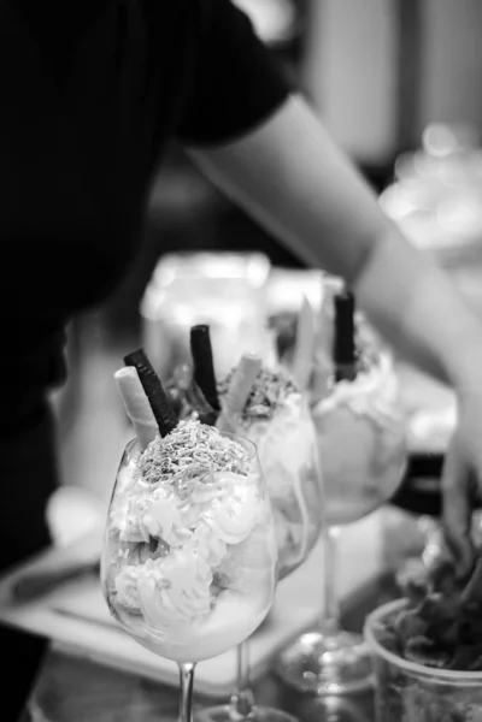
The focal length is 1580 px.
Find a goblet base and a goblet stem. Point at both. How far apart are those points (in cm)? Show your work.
Goblet base: at (327, 663), depth ≈ 103.6 cm
Goblet stem: at (330, 584), depth ≈ 107.0 cm
Offset in the image plane ≈ 4.7 cm
Depth offset = 107.0 - 103.6 = 3.4 cm
Total distance = sqrt(offset in the image plane^2 + depth offset^2) = sqrt(4.7^2 + 3.4^2) = 5.8 cm
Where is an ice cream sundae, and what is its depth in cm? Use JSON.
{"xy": [187, 532], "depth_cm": 82.9}
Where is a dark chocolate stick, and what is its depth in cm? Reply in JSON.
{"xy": [345, 337], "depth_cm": 102.8}
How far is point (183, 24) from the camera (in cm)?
124.1
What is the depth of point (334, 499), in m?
1.028
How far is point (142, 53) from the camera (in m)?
1.251
